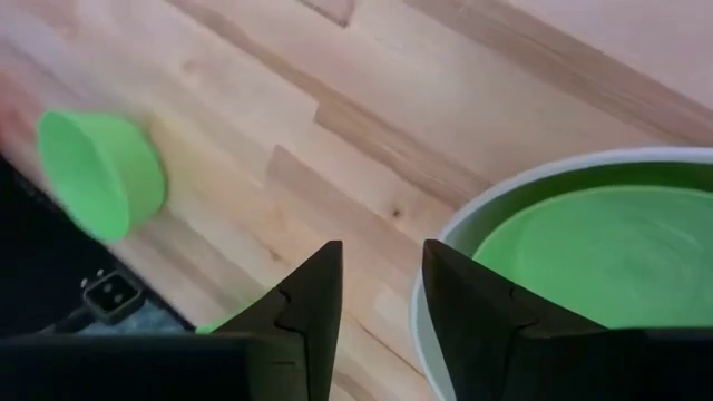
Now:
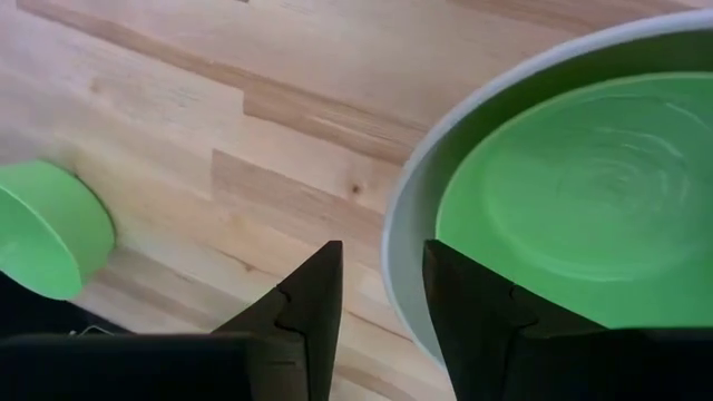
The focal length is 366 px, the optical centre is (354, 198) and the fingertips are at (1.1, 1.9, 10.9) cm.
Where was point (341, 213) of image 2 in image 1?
[376, 230]
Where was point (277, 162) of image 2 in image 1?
[331, 170]
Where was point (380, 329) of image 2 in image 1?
[385, 348]
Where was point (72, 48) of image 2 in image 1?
[180, 29]
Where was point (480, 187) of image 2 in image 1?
[516, 242]
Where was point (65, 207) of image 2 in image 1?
[130, 162]
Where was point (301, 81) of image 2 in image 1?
[372, 106]
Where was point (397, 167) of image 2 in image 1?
[440, 204]
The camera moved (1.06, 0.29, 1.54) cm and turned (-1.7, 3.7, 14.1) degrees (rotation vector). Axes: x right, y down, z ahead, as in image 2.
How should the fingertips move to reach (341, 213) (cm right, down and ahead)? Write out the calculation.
Same point in image 1: (376, 230)
Lens distortion: small
Corrected for the turn = (376, 230) rotated by (1.7, -3.7, -14.1) degrees = (358, 216)
Parallax in x = 358 − 341 = 17 px
Pixels from centre = 358 − 354 = 4 px
Depth = (focal length × move right − pixels from centre × move ahead) / parallax = (366 × 1.06 − 4 × 1.54) / 17 = (387.96 − 6.16) / 17 = 381.8 / 17 = 22.5 cm
Right of the camera = (x − centre x) × depth / focal length = (341 − 354) × 22.5 / 366 = -0.8 cm
Down from the camera = (y − centre y) × depth / focal length = (213 − 198) × 22.5 / 366 = 0.9 cm
Offset = (right, down, depth) − fingertips = (-0.8, 0.9, 22.5) − (1.1, 1.9, 10.9) = (-1.9, -1.0, 11.6) cm
If I closed now, would that point be between the fingertips? no
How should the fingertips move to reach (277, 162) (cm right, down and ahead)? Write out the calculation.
Same point in image 1: (331, 170)
Lens distortion: small
Corrected for the turn = (331, 170) rotated by (1.7, -3.7, -14.1) degrees = (300, 168)
Parallax in x = 300 − 277 = 23 px
Pixels from centre = 300 − 354 = -54 px
Depth = (focal length × move right − pixels from centre × move ahead) / parallax = (366 × 1.06 − (-54) × 1.54) / 23 = (387.96 − (-83.16)) / 23 = 471.12 / 23 = 20.5 cm
Right of the camera = (x − centre x) × depth / focal length = (277 − 354) × 20.5 / 366 = -4.3 cm
Down from the camera = (y − centre y) × depth / focal length = (162 − 198) × 20.5 / 366 = -2.0 cm
Offset = (right, down, depth) − fingertips = (-4.3, -2.0, 20.5) − (1.1, 1.9, 10.9) = (-5.4, -3.9, 9.6) cm
If I closed now, would that point be between the fingertips? no
